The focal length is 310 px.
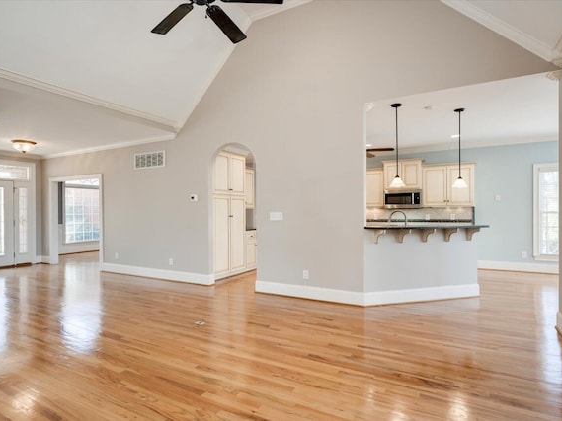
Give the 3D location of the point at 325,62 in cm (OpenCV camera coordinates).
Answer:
(61, -204, 433)

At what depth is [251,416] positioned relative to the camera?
1.92m

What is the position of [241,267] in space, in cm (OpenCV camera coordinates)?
(-81, 117, 638)

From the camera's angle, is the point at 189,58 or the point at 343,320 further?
the point at 189,58

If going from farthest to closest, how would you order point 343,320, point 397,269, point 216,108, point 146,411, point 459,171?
point 459,171
point 216,108
point 397,269
point 343,320
point 146,411

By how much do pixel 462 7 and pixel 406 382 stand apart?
3.83 m

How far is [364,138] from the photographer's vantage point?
415 cm

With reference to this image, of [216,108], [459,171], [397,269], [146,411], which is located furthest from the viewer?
[459,171]

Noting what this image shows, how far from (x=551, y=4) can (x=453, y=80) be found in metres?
1.10

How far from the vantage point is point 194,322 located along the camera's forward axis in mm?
3571

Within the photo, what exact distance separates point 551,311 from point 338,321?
2.71 m

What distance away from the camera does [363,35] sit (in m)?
4.09

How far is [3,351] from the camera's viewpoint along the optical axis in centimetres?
281

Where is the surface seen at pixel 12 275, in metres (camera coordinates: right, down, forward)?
(-5.54, 1.35, 6.31)

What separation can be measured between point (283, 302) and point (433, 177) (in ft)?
16.1

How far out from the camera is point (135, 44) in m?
3.90

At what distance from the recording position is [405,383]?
2314mm

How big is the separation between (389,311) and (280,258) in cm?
165

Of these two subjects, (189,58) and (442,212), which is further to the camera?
(442,212)

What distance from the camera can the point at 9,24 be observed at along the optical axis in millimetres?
2993

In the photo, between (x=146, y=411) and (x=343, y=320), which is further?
(x=343, y=320)

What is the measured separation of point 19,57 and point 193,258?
3602 mm

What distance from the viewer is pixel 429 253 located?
4.41m
